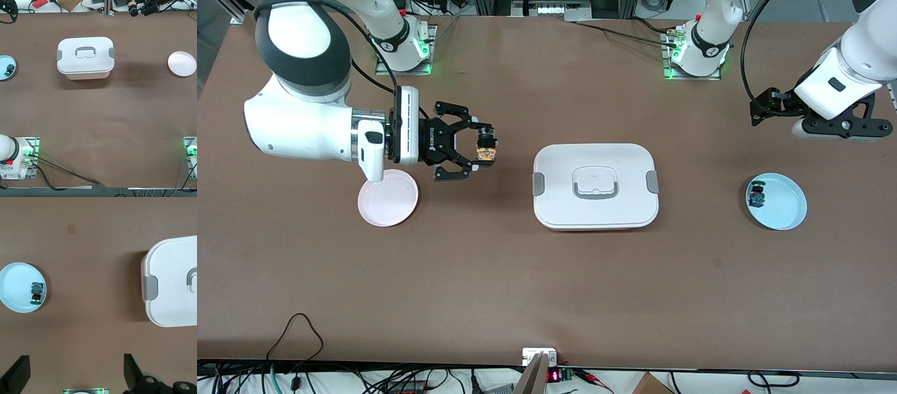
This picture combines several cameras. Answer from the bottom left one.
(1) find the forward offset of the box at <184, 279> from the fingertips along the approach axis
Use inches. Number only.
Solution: 10.0
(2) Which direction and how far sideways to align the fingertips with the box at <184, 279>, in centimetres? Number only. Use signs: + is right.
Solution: 26.2
